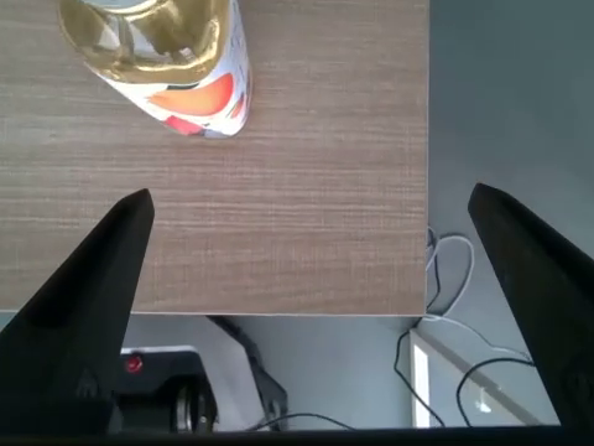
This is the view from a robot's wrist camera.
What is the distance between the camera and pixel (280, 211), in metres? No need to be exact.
0.28 m

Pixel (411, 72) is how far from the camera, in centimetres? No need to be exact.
29 cm

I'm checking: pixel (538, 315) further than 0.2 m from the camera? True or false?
False

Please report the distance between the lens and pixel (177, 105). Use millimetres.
178 mm

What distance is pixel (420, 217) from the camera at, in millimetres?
294 mm

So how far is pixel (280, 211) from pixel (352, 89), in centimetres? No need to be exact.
10 cm

